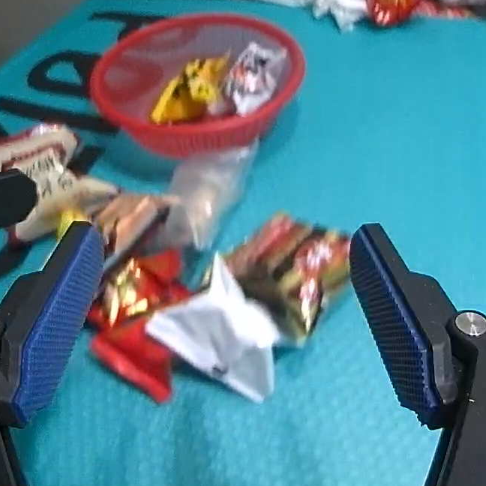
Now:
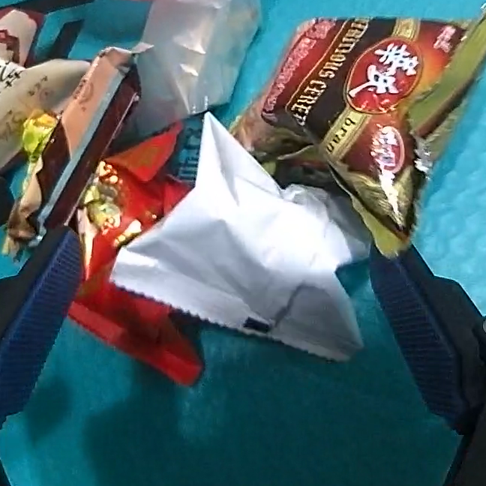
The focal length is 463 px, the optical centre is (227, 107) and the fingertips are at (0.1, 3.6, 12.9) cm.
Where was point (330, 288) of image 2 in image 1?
[265, 354]
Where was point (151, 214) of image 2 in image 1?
[157, 298]
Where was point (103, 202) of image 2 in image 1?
[127, 285]
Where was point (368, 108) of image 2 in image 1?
[303, 271]
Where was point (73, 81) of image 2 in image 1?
[105, 198]
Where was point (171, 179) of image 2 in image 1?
[177, 281]
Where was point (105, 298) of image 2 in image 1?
[123, 341]
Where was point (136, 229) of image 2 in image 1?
[144, 305]
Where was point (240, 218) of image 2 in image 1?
[231, 310]
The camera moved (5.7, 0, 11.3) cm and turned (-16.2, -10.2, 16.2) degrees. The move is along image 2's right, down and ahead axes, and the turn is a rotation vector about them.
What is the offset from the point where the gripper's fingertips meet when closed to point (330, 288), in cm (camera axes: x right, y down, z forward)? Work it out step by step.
In image 1: (265, 354)
Lens distortion: too large to triangulate
Estimated depth ≈ 11.4 cm
Right of the camera ≈ 2.7 cm
Down from the camera ≈ 4.8 cm
Offset = (right, down, depth) - fingertips = (2.7, 4.8, 11.4) - (0.1, 3.6, 12.9) = (2.6, 1.2, -1.5) cm
Between the fingers? maybe
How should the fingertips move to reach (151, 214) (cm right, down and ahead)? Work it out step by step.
In image 1: (157, 298)
Lens distortion: noticeable, but triangulation still works here
Corrected for the turn = (157, 298) rotated by (16.2, 10.2, -16.2) degrees = (276, 158)
Disparity in x = 276 - 151 = 125 px
Pixels from centre = 276 - 227 = 49 px
Depth = (focal length × move right - pixels from centre × move ahead) / disparity = (463 × 5.7 - 49 × 11.3) / 125 = (2639.1 - 553.7) / 125 = 2085.4 / 125 = 16.7 cm
Right of the camera ≈ -2.8 cm
Down from the camera ≈ 4.0 cm
Offset = (right, down, depth) - fingertips = (-2.8, 4.0, 16.7) - (0.1, 3.6, 12.9) = (-2.9, 0.4, 3.8) cm
Between the fingers? no
